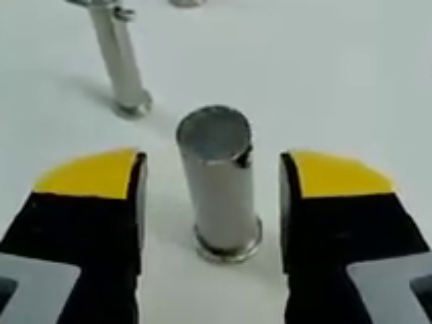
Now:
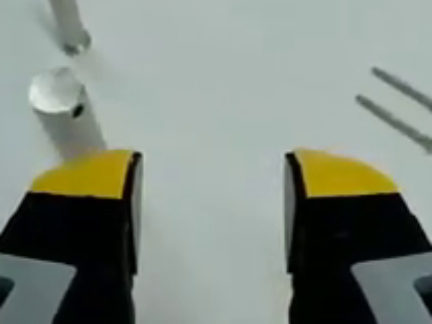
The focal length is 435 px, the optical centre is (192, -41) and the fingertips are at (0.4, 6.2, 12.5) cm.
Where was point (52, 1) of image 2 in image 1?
[107, 58]
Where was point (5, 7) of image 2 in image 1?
[33, 85]
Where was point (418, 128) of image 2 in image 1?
out of view
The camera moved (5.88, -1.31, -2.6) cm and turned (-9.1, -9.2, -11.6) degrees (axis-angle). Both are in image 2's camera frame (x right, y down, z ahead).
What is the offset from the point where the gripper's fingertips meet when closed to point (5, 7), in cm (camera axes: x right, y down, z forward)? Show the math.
Same point in image 1: (33, 85)
Lens distortion: large, but it has little effect on this depth
Corrected for the turn = (33, 85) rotated by (9.1, 9.2, 11.6) degrees = (98, -16)
Shift in x = 98 - 5 = 93 px
Pixels from centre = 98 - 192 = -94 px
Depth = (focal length * move right - pixels from centre * move ahead) / shift = (435 * 5.88 - (-94) * (-2.6)) / 93 = (2557.8 - 244.4) / 93 = 2313.4 / 93 = 24.9 cm
Right of the camera ~ -11.5 cm
Down from the camera ~ 2.9 cm
Offset = (right, down, depth) - fingertips = (-11.5, 2.9, 24.9) - (0.4, 6.2, 12.5) = (-11.9, -3.3, 12.4) cm
Would the fingertips close on that exact spot? no
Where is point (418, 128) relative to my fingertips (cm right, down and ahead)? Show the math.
Same point in image 1: out of view, so can't triangulate
Depth by eye ~ 17.8 cm
Right of the camera ~ 10.9 cm
Down from the camera ~ 8.1 cm
Offset = (right, down, depth) - fingertips = (10.9, 8.1, 17.8) - (0.4, 6.2, 12.5) = (10.5, 1.9, 5.3) cm
Would the fingertips close on that exact spot? no
